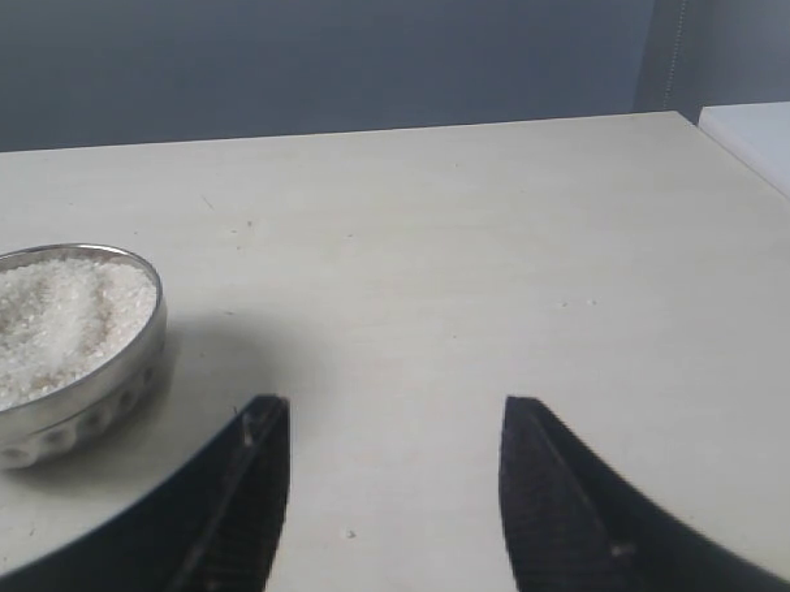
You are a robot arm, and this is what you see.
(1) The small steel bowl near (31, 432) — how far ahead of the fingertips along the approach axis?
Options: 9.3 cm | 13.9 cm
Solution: 13.9 cm
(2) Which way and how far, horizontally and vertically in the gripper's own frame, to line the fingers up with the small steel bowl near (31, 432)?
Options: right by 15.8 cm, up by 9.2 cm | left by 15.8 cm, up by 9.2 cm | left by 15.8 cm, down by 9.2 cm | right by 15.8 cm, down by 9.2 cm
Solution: left by 15.8 cm, down by 9.2 cm
